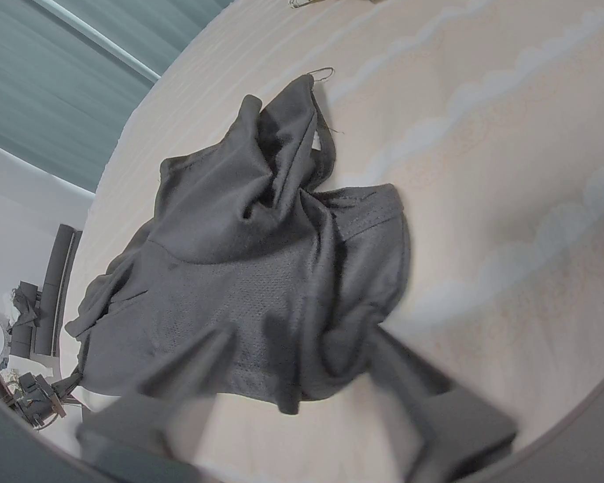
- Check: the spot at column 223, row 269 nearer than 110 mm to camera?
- no
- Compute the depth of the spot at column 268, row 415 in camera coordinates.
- 4.3 in
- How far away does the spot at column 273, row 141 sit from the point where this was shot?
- 6.0 in
